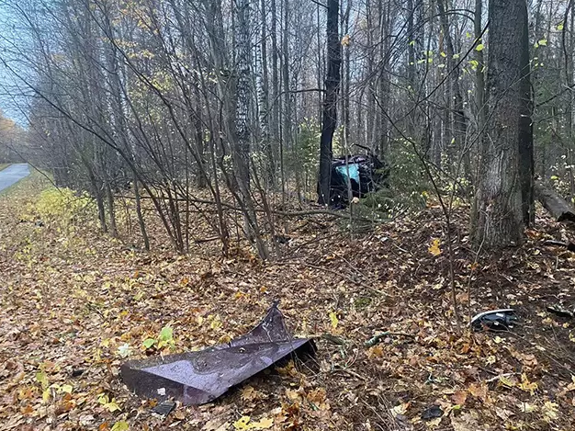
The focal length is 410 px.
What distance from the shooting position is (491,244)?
4.61 meters

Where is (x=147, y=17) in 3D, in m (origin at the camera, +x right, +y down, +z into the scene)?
(-2.39, -3.38, 7.11)

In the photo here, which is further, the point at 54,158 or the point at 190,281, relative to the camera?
the point at 54,158

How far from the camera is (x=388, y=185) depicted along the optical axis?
24.1 feet

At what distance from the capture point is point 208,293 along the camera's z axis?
534cm

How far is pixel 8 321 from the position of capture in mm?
4857

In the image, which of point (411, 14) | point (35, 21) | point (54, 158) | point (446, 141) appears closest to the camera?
point (411, 14)

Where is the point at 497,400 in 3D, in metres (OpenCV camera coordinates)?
(1.35, 1.19, 2.64)

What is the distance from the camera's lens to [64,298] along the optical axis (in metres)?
5.48

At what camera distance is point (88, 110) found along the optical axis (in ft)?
26.7

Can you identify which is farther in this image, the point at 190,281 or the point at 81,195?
the point at 81,195

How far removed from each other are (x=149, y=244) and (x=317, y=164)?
4.19 metres

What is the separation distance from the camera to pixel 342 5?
12592 mm

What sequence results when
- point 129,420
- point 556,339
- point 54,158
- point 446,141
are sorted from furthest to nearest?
point 54,158 > point 446,141 > point 556,339 > point 129,420

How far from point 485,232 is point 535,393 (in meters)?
2.27

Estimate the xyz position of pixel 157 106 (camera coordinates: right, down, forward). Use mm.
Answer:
(-2500, -2116, 8080)

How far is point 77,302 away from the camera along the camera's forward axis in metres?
5.27

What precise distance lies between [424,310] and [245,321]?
1.84 m

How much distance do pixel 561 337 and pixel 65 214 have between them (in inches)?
460

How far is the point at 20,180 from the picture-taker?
26100 mm

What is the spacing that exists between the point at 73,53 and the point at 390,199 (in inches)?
280

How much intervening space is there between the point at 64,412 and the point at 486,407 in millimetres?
2737
